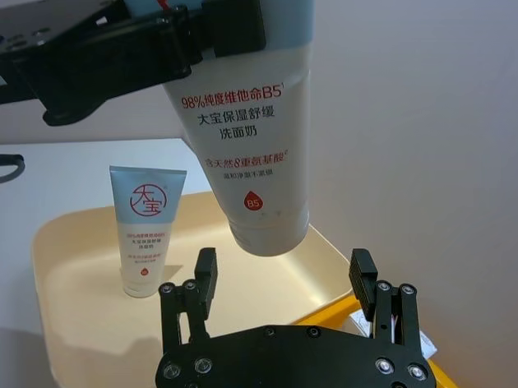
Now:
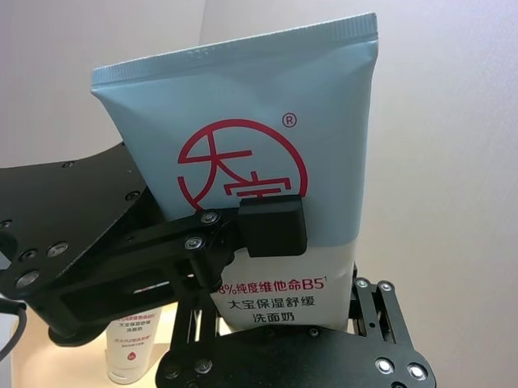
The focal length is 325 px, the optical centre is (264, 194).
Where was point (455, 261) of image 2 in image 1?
[463, 181]
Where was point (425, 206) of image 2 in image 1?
[437, 126]
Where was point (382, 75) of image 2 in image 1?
out of view
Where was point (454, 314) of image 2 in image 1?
[458, 233]
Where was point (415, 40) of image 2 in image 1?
out of view
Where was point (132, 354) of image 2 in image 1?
[145, 270]
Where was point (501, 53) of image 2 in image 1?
out of view
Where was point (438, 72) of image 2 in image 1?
out of view
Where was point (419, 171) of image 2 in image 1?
[434, 88]
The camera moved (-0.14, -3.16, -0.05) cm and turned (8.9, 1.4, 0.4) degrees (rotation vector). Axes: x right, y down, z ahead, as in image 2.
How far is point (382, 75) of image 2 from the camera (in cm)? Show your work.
Match in image 1: out of view, so can't triangulate
Depth: about 36.6 cm
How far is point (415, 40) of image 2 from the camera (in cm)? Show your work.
Match in image 1: out of view, so can't triangulate
Depth: about 33.4 cm
